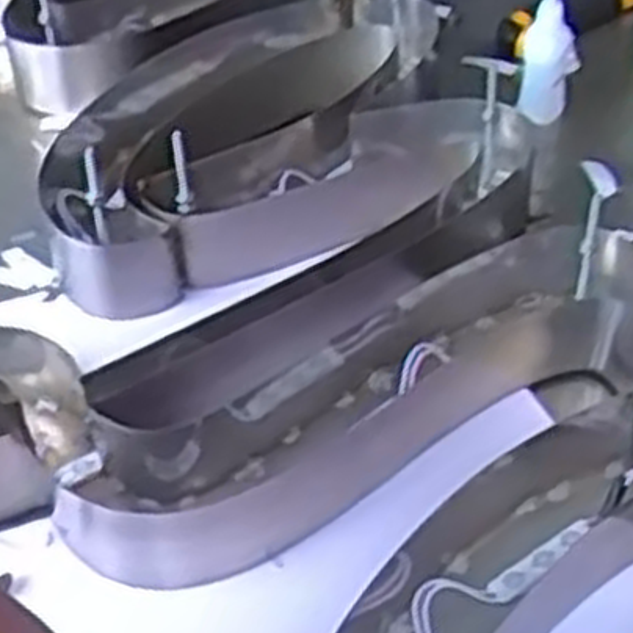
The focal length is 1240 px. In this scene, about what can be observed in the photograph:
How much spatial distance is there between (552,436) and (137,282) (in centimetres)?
24.1

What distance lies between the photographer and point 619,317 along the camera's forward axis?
62.2 cm

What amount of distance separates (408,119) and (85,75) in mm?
237

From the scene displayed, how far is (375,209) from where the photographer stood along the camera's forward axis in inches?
27.81

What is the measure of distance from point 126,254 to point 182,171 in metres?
0.062

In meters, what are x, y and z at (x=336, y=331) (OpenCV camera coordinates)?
(0.011, 0.008, 0.660)

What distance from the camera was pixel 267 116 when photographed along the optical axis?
0.805 meters

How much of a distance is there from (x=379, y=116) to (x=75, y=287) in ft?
0.703

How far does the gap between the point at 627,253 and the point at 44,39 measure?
1.396ft

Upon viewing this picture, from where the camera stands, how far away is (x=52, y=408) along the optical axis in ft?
2.108

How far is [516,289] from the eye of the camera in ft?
2.271

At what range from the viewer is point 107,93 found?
0.881 metres

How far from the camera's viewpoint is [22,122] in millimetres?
864

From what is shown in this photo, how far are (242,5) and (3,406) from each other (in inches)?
16.85

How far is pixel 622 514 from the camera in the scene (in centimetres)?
55.3

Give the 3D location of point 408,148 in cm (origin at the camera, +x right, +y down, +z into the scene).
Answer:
(5.8, -10.5, 78.0)

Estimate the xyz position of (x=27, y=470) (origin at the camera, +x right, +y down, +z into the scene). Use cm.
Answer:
(-12.9, 7.0, 57.5)

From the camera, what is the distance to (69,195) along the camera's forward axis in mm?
748
